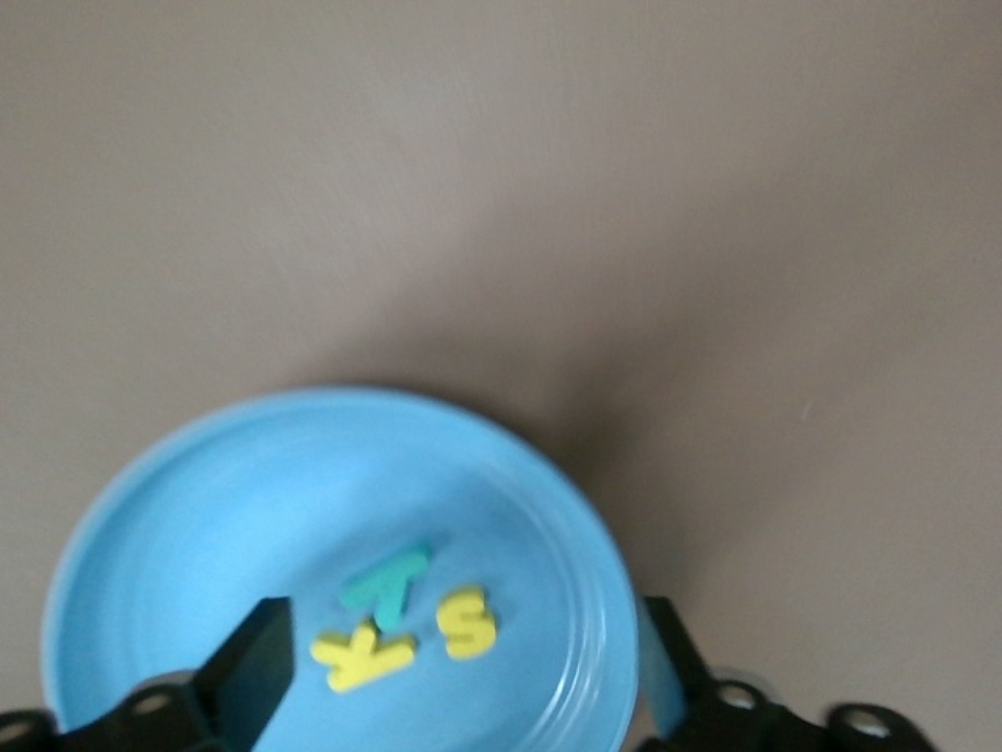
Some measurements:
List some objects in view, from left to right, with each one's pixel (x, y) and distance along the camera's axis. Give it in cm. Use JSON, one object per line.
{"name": "yellow letter", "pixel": [356, 660], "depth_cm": 22.2}
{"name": "blue plate", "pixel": [450, 589], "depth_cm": 22.4}
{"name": "yellow letter", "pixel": [464, 618], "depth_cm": 22.4}

